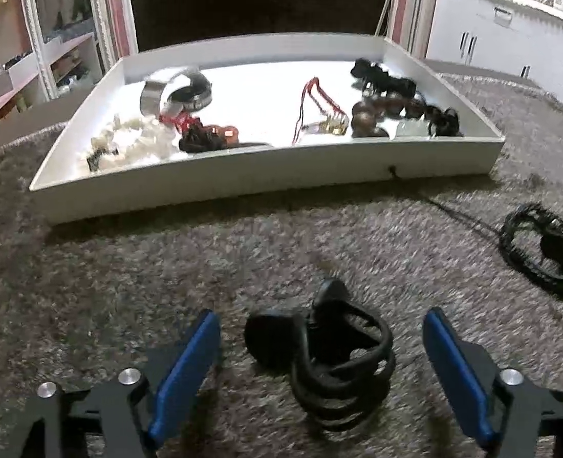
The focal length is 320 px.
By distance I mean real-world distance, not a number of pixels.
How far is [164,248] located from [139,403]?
105mm

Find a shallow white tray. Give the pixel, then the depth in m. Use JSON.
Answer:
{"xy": [268, 167], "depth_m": 0.173}

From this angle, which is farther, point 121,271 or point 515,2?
point 515,2

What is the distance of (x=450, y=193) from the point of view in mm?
187

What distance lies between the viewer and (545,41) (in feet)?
2.090

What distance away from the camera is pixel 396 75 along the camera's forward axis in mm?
317

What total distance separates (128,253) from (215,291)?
0.058m

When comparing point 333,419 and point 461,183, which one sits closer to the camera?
point 333,419

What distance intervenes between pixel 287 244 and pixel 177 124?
0.128 m

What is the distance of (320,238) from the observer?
0.165 metres

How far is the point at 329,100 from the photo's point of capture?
0.822ft

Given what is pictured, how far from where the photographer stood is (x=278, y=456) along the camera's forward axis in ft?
0.311

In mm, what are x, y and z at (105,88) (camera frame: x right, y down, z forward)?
(-193, -148, 277)

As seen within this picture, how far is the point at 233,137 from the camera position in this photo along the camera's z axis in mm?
218

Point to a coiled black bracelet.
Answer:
(341, 367)

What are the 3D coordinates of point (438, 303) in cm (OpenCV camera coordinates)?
(7.5, 3.6, 13.5)

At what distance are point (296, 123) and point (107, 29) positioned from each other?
1452mm

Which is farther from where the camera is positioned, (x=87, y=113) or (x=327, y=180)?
(x=87, y=113)

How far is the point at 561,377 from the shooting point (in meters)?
0.097
